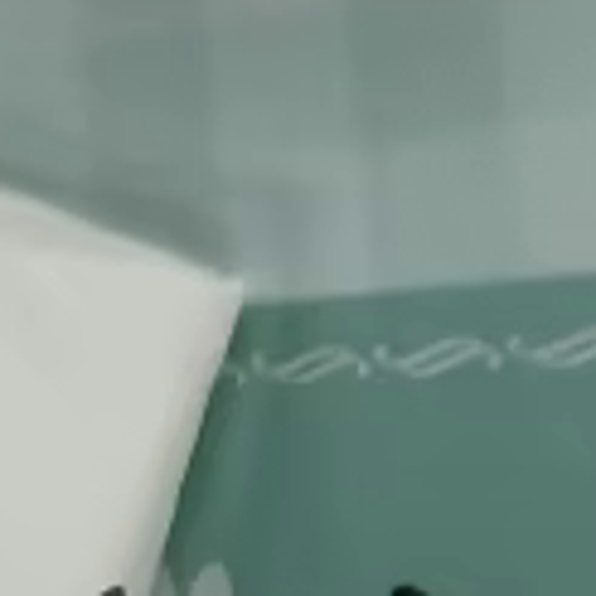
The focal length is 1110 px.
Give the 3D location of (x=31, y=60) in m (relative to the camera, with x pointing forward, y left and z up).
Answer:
(0.330, 0.078, 0.069)

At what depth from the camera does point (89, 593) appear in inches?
13.21

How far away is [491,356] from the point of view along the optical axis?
0.286 m

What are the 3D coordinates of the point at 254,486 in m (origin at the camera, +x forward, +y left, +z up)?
(0.315, 0.012, -0.054)

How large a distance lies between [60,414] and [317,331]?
87 millimetres

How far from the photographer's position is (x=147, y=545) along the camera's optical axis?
1.078 ft

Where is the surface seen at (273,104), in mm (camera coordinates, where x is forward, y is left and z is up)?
(305, 7, 52)

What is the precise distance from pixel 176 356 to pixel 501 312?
3.70 inches

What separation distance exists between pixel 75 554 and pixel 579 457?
155 mm

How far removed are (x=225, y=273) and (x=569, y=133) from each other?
3.89 inches

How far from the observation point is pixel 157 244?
32.0cm

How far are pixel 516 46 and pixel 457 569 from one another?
13.4 centimetres

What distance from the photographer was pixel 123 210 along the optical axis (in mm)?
323

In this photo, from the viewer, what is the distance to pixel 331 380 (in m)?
0.304

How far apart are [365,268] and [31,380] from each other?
0.112m

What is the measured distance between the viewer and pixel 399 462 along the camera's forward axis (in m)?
0.297

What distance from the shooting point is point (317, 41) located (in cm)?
30.0

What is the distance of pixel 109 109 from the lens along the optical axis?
0.322 meters
